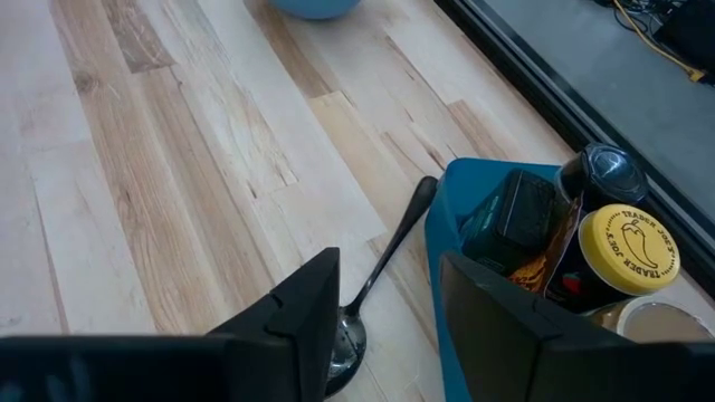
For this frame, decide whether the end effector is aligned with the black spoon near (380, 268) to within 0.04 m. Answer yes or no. No
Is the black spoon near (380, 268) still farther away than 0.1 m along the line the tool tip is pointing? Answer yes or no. Yes
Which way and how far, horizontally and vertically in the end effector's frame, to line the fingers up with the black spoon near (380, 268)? 0.006 m right and 0.086 m down
